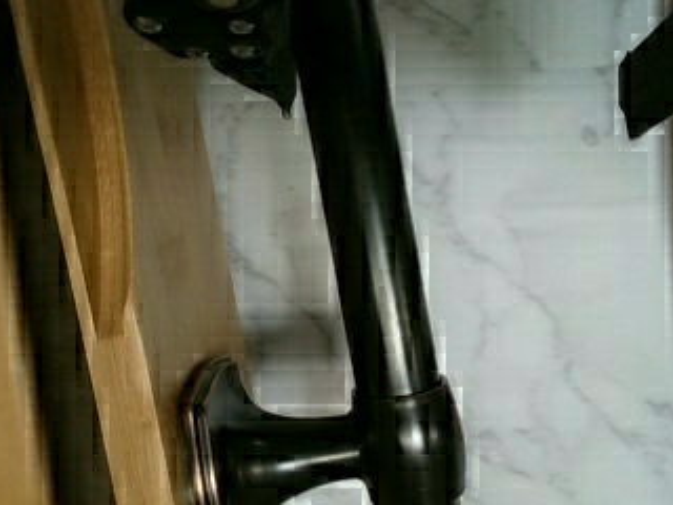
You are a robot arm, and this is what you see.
quick q: the spot at (x=268, y=384) under 590 millimeters from the cam? (yes/no)
Yes
Quick one: depth of the spot at (x=251, y=445)?
Around 152 millimeters
Estimate the distance between the camera and the spot at (x=606, y=245).
Around 241 millimeters
please estimate depth for the spot at (x=484, y=341)
Around 246 millimeters
Does the spot at (x=535, y=251) lie beyond 190 millimeters of the camera? (yes/no)
Yes
Depth to the spot at (x=650, y=407), please.
Around 246 millimeters
